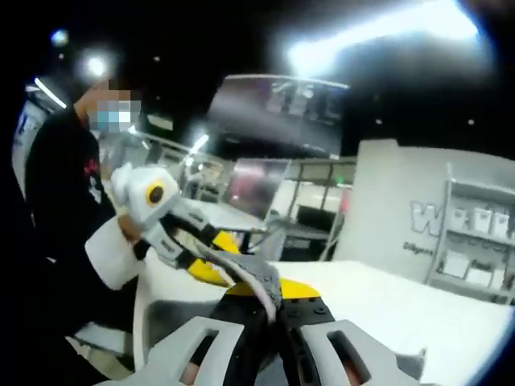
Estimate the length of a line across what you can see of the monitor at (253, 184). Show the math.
Real size ~ 22.1 cm
Edges: (242, 211), (264, 159)
Apparent size = sqrt((264 - 242)**2 + (211 - 159)**2) = 56 px
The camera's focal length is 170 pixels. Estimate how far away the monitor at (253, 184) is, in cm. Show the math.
Distance = focal length * real size / apparent size = 170 * 22.1 / 56 = 67.1 cm
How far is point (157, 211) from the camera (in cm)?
17.9
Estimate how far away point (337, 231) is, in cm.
268.3
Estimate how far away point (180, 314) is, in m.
0.197
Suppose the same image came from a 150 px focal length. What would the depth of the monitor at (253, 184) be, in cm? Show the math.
Distance = focal length * real size / apparent size = 150 * 22.1 / 56 = 59.2 cm
